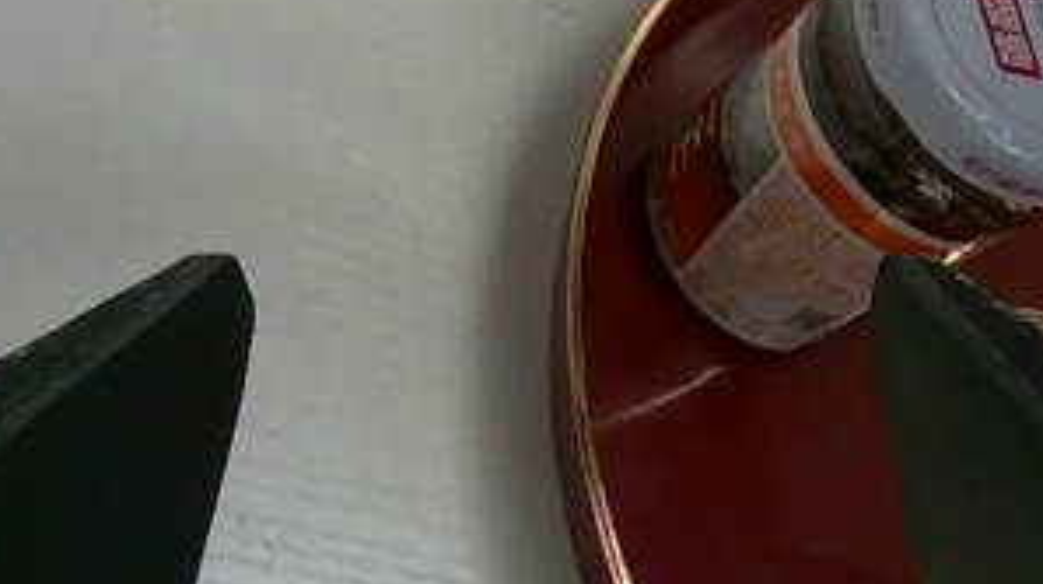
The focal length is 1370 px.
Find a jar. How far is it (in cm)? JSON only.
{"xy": [953, 89], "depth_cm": 23.6}
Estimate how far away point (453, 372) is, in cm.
27.6
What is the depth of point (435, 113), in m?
0.303
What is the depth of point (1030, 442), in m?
0.095
